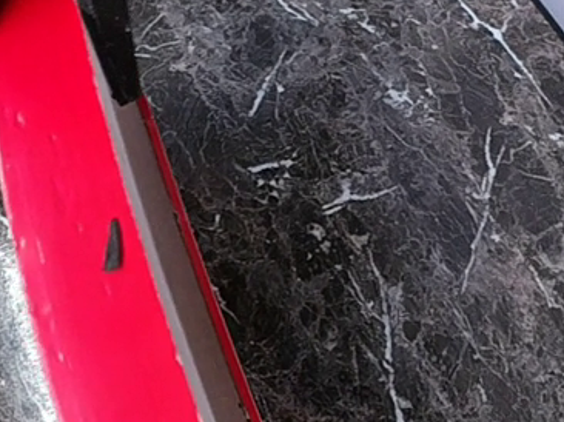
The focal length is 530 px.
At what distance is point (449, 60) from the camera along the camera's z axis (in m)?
0.513

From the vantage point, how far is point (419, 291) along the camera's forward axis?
0.420 metres

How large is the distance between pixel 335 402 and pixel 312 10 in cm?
38.5

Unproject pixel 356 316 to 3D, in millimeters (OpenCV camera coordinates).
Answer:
(59, 83, 409)

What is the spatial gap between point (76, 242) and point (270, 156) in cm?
38.9

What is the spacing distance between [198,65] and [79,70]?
1.398 ft

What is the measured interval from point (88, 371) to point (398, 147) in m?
0.432

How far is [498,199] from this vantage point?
457 millimetres

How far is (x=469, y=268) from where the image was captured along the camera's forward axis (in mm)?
431

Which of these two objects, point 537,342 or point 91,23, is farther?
point 537,342

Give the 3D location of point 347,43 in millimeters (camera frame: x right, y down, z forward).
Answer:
(66, -169, 512)

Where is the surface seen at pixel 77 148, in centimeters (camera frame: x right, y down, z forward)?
(-3.2, -1.0, 7.9)

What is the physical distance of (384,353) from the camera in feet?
1.311

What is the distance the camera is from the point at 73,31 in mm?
87

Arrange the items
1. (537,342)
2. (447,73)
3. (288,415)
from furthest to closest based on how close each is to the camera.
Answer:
(447,73)
(537,342)
(288,415)

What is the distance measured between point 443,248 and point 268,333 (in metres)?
0.164

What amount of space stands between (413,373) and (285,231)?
15.5 cm

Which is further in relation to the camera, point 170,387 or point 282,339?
point 282,339

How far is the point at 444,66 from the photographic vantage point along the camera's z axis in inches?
20.08

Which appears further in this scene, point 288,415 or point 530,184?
point 530,184

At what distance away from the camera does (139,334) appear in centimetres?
6.9

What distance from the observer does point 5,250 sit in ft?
1.350

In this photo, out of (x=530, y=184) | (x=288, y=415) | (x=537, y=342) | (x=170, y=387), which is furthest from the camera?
(x=530, y=184)
